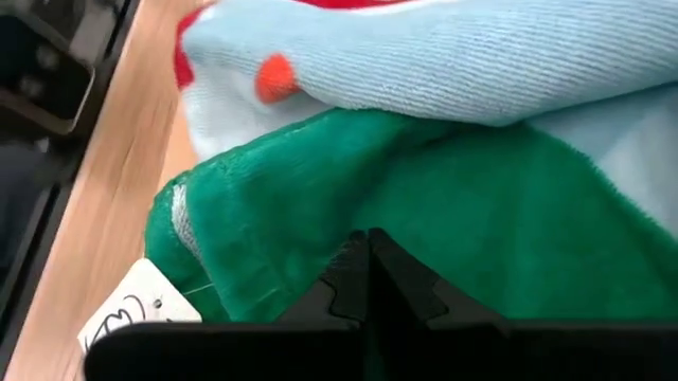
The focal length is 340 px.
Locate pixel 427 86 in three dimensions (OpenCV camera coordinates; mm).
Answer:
(26, -32, 102)

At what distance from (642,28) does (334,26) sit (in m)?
0.088

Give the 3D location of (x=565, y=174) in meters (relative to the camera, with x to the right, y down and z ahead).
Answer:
(0.073, -0.006, 0.109)

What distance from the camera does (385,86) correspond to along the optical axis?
106 millimetres

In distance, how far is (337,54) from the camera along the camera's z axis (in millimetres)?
113

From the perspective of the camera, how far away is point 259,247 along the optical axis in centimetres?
10.8

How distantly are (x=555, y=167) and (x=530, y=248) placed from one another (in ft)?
0.091

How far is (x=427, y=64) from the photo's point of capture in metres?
0.102

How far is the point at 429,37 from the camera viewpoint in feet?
0.344

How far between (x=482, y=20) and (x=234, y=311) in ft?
0.377

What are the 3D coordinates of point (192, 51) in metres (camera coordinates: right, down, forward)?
(-0.060, -0.057, 0.139)

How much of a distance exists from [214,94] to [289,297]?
88 mm

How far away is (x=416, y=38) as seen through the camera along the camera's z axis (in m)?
0.106

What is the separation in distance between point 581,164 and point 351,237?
78mm

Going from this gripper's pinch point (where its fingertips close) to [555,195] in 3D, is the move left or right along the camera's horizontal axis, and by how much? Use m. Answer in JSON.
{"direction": "right", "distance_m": 0.059}

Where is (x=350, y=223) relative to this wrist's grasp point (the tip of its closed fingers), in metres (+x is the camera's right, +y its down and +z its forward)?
(-0.007, -0.008, 0.007)

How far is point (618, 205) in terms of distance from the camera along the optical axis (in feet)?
0.337

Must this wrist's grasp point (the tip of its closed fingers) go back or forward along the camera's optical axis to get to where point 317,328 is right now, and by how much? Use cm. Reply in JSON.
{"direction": "back", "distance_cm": 7.5}

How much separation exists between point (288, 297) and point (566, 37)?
10.9 cm

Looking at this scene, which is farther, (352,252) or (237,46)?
(237,46)

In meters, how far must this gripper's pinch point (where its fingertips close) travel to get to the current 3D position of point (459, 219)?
0.031

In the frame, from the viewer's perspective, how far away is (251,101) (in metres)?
0.133

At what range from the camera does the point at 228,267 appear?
0.349ft
